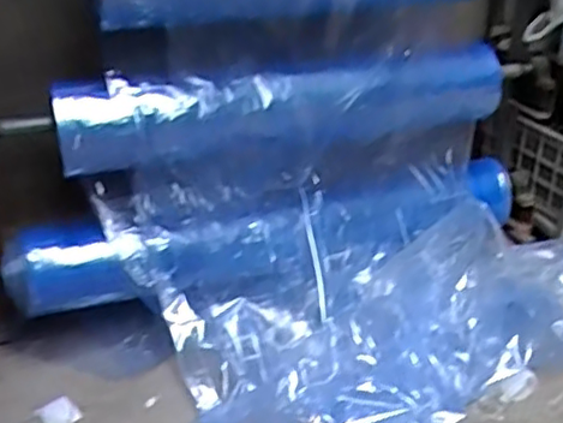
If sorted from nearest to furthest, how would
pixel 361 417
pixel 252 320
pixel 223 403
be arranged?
pixel 361 417 < pixel 223 403 < pixel 252 320

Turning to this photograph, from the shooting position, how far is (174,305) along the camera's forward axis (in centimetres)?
192.6

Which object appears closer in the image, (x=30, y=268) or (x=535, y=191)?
(x=30, y=268)

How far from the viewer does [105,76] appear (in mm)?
1758

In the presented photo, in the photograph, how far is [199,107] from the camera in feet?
5.969

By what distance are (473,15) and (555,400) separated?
1336 millimetres

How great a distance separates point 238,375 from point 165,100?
2.307 feet

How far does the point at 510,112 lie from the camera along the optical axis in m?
2.386

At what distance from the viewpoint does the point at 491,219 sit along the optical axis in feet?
7.282

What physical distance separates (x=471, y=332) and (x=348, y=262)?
39.2 cm

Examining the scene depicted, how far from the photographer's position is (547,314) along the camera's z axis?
82.08 inches

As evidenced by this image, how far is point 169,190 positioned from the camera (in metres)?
1.977

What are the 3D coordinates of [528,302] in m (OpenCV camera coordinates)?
(0.718, 0.263, 2.102)

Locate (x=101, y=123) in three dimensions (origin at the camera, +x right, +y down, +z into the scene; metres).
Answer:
(-0.440, -0.216, 1.779)

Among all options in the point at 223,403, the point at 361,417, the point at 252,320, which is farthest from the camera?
the point at 252,320

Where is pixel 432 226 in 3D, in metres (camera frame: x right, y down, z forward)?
(0.442, 0.044, 2.117)

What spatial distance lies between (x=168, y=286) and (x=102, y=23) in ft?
2.335

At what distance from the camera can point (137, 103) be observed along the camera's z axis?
1.762 meters

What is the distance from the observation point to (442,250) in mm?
2109

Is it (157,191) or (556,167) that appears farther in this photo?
(556,167)

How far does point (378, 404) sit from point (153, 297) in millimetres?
700

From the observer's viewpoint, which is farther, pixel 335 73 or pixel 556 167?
pixel 556 167

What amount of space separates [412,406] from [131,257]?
0.813 metres
